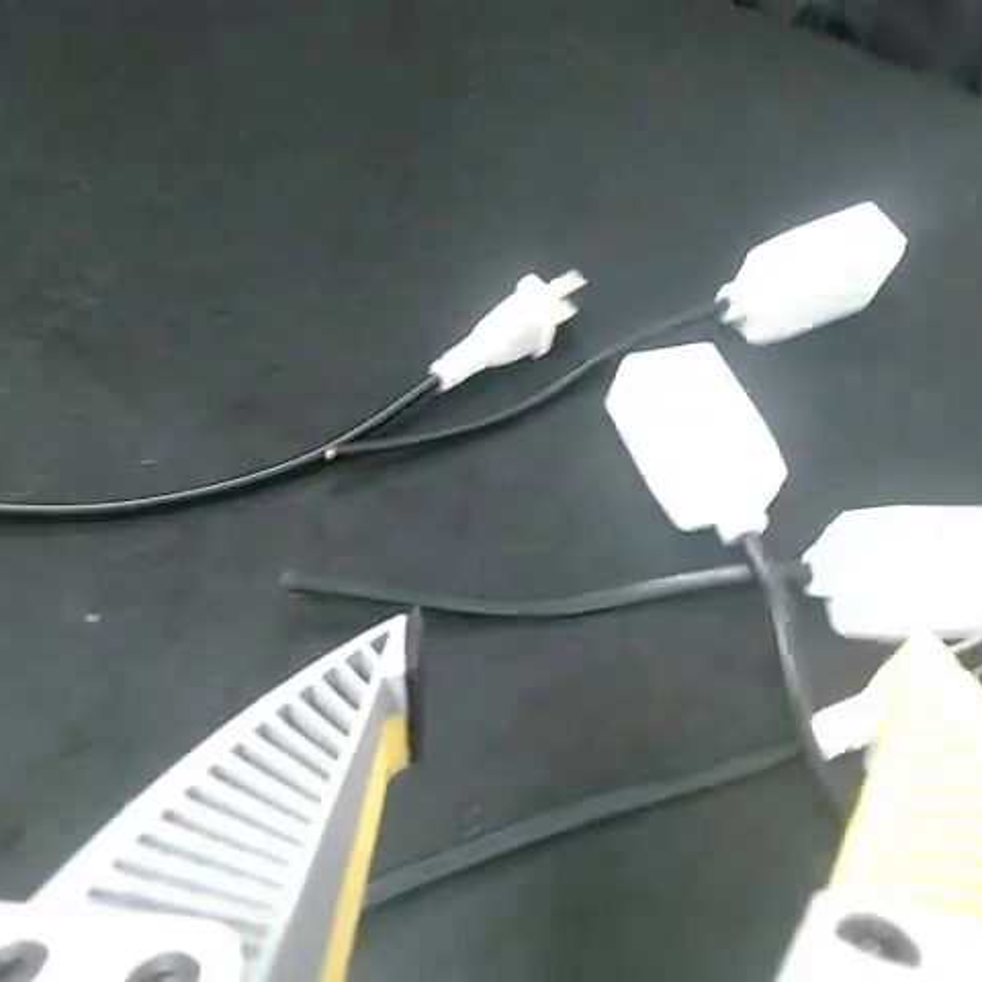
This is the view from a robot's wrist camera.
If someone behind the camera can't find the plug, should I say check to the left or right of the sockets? left
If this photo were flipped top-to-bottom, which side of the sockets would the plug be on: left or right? left
